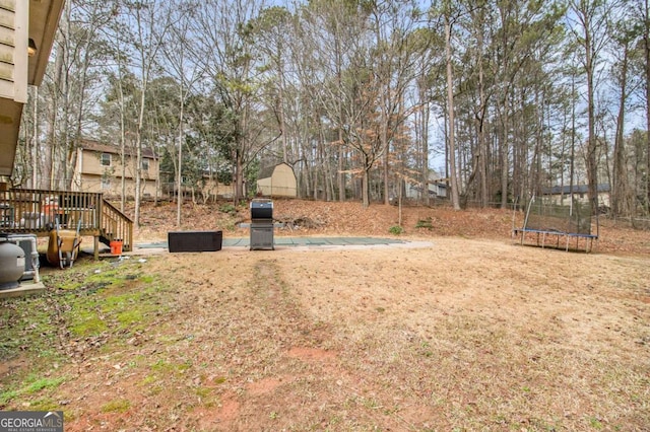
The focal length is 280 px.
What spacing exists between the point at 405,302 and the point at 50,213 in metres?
7.17

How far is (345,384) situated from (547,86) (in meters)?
23.9

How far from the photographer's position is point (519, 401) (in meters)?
1.89

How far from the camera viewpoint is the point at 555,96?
19266 mm

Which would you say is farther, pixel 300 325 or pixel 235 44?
pixel 235 44

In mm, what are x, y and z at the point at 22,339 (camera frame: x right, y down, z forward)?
(-2885, 1178, 2680)

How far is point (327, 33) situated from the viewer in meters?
13.4

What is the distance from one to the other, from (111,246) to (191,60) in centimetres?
1015

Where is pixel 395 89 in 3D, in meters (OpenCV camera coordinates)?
(3.62, -6.48, 14.38)

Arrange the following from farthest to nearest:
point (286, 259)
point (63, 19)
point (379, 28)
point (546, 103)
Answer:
point (546, 103)
point (379, 28)
point (63, 19)
point (286, 259)

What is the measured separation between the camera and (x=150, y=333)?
283cm

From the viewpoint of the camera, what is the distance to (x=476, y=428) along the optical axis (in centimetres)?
164

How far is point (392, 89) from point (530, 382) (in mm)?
14973

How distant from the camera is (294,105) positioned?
19531 mm

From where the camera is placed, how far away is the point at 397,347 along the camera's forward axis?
2607mm

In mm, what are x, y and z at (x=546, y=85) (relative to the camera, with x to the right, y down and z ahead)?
(14529, -8544, 18375)

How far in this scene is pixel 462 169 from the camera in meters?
25.4

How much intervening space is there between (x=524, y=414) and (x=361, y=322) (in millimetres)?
1596

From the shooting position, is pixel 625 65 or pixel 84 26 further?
pixel 625 65

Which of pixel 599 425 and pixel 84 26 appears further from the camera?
pixel 84 26

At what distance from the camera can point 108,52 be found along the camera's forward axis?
436 inches

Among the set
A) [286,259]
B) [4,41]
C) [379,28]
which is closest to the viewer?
[4,41]

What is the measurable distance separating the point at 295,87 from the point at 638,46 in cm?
1782
